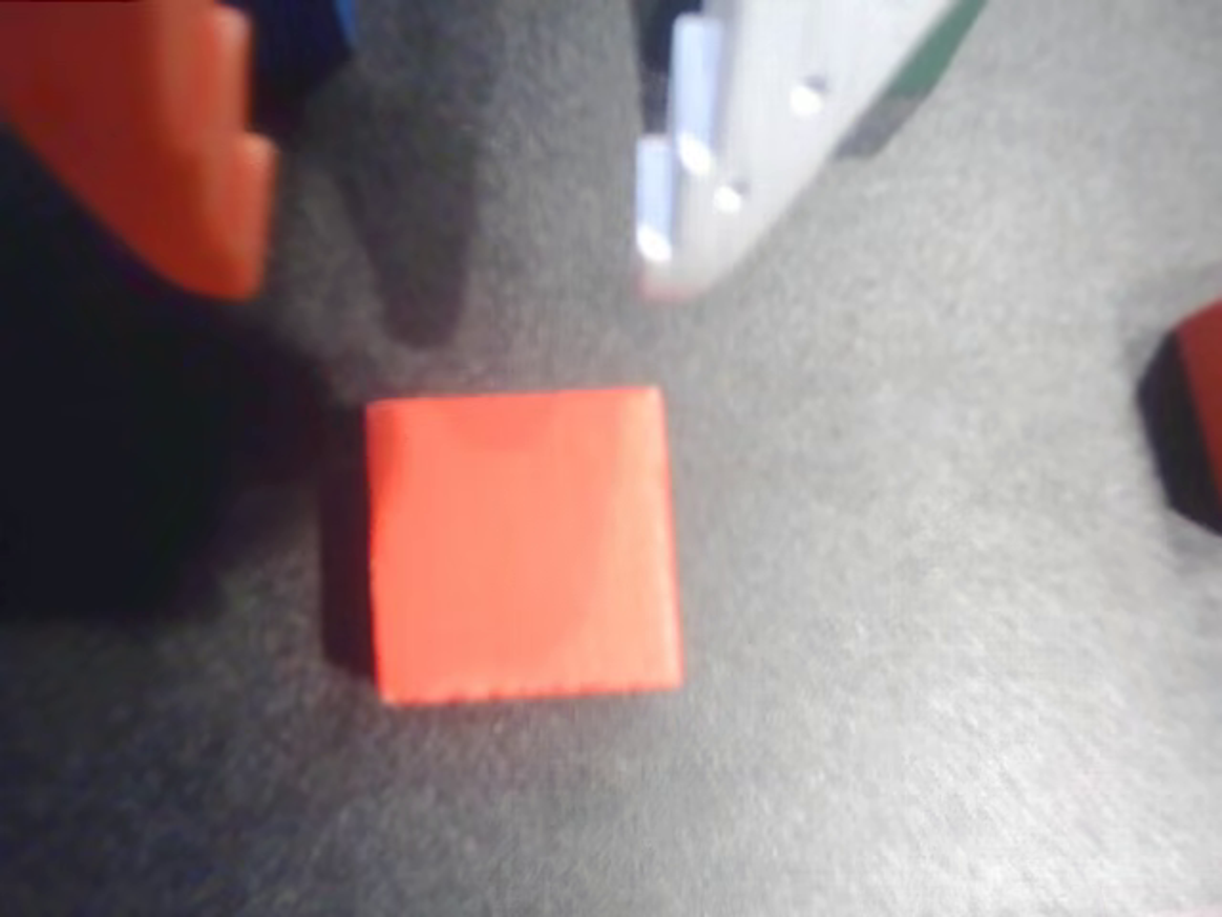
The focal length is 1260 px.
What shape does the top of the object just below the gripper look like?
Its top looks square.
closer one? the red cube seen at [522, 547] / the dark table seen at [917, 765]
The red cube
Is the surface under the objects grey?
Yes, the surface is grey.
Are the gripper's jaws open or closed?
They are open.
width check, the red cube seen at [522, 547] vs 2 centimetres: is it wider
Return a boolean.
True
